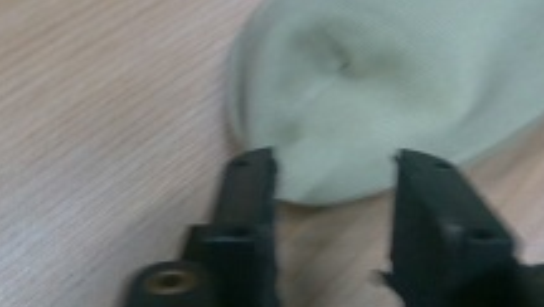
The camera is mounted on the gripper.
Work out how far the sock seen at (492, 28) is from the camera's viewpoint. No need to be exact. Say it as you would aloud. One hundred fifty-one millimetres.
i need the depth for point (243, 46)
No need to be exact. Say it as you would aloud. One hundred forty-seven millimetres.
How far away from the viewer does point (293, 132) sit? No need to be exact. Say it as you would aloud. One hundred twenty-two millimetres.
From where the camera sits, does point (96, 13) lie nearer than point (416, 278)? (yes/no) No.
